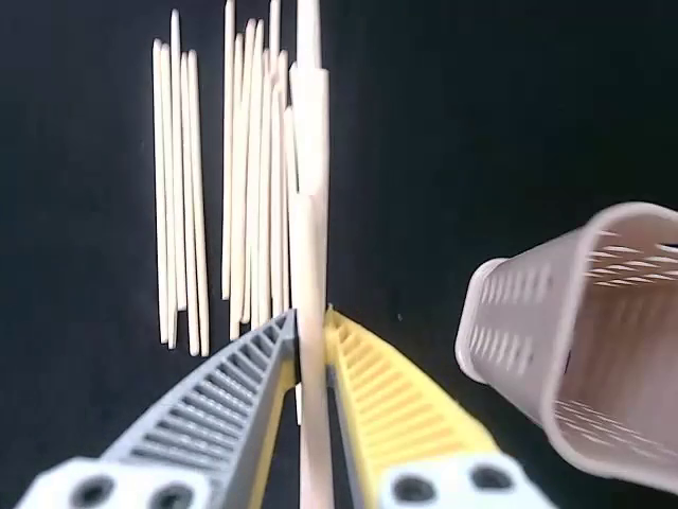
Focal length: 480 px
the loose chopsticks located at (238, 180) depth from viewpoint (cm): 32.0
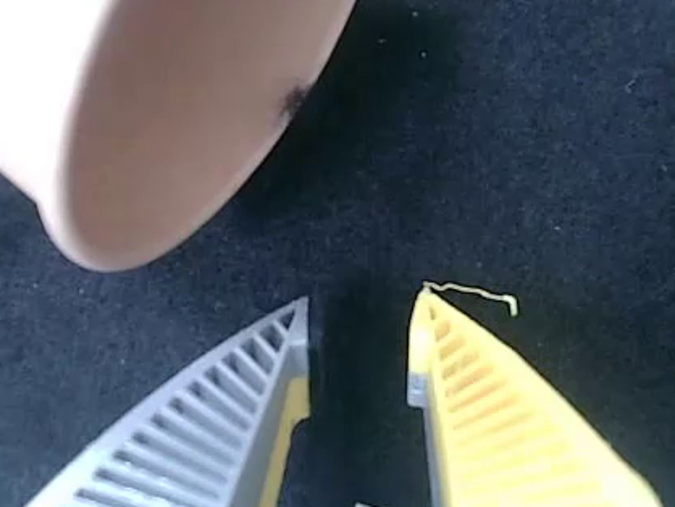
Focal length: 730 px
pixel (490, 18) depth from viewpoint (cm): 13.9
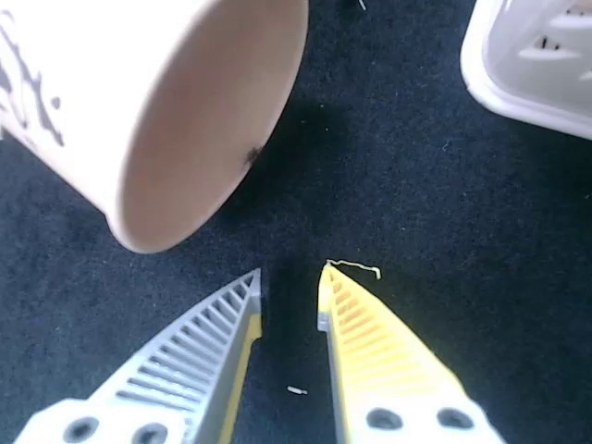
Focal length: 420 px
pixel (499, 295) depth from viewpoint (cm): 13.3
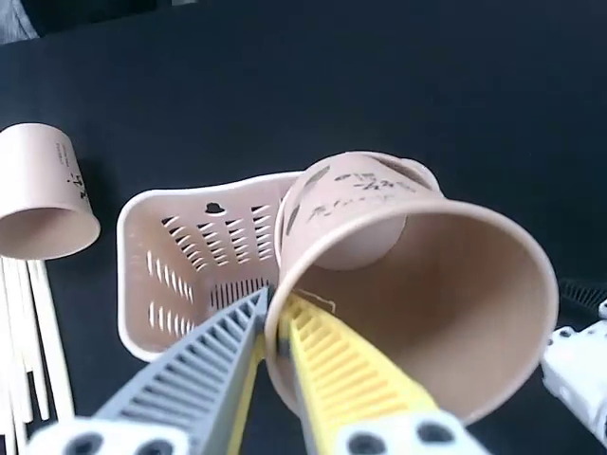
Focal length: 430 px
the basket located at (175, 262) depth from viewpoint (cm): 26.1
